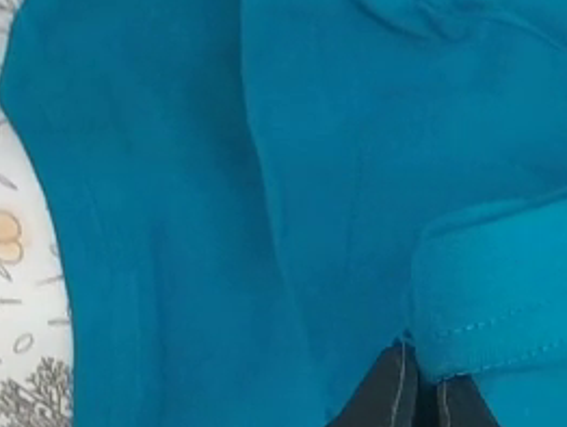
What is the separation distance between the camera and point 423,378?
4.96 inches

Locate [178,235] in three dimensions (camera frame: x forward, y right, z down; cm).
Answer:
(26.4, -3.0, 0.7)

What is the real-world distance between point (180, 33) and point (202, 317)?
8.4cm

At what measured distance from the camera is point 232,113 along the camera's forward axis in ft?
0.838

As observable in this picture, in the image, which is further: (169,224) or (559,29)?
(169,224)

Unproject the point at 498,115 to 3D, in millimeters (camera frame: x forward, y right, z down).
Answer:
(237, 61, -28)

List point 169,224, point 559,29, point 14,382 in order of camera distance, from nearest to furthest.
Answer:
point 559,29
point 169,224
point 14,382

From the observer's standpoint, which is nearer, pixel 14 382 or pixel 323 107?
pixel 323 107

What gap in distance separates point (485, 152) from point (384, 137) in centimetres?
2.9

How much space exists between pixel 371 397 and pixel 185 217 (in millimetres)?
155

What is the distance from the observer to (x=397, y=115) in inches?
9.46

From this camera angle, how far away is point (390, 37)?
0.240 meters

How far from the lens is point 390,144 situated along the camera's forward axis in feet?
0.787

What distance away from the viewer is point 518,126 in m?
0.237

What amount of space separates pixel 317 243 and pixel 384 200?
2.3cm

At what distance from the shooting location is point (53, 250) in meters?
0.274

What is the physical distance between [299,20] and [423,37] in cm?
3.4

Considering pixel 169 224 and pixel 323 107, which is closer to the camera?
pixel 323 107

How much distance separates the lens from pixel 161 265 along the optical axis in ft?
0.874

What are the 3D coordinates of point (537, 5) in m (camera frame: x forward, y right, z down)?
(0.237, 0.072, -0.059)

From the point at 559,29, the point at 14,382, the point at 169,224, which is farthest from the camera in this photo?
the point at 14,382

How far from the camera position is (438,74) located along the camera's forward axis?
239 millimetres

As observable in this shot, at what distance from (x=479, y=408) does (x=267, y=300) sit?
15.9 centimetres
